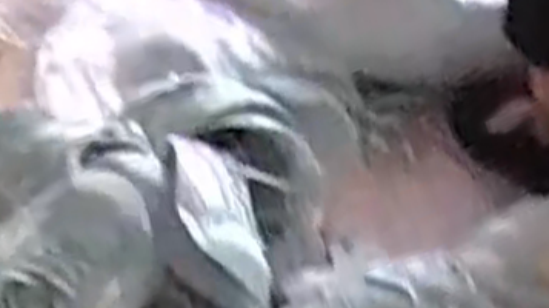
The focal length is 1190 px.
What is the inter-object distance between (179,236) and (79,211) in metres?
0.103

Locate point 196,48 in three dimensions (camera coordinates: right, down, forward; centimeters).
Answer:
(-10.6, -14.2, 159.8)

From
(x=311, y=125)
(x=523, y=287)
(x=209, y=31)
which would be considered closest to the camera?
(x=523, y=287)

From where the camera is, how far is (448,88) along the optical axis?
1.421 m

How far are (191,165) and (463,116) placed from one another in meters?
0.370

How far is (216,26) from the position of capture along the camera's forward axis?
5.214ft

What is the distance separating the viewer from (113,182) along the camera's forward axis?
119.7 cm

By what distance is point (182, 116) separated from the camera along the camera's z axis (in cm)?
129.0

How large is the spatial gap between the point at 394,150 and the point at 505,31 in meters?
0.189

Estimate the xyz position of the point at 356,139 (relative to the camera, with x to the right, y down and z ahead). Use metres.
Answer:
(0.089, -0.016, 1.312)

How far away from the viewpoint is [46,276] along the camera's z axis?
1106 mm

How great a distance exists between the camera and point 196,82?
1.314 metres

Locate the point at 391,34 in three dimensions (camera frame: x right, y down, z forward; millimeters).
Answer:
(139, -142, 1430)

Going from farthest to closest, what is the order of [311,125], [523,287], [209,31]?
[209,31] > [311,125] > [523,287]

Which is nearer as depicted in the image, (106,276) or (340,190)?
(106,276)

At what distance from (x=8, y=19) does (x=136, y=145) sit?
59.1cm

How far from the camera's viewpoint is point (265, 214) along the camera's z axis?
123.6 centimetres

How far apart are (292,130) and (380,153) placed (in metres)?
0.105

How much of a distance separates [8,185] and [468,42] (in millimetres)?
548

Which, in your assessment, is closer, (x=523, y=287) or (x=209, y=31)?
(x=523, y=287)

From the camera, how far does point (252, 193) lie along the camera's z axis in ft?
4.044

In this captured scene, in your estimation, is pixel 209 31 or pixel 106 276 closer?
pixel 106 276

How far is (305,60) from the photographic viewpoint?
1486 millimetres
